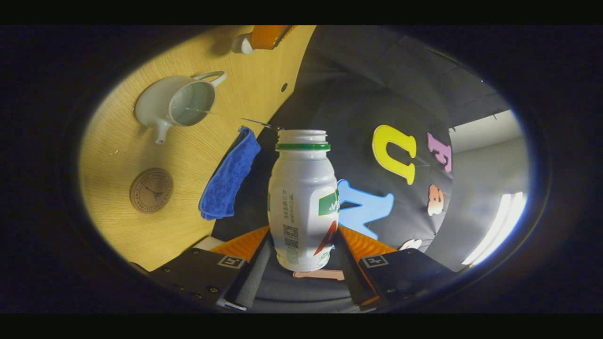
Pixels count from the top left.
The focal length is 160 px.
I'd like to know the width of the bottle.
51 millimeters
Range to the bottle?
96 millimeters
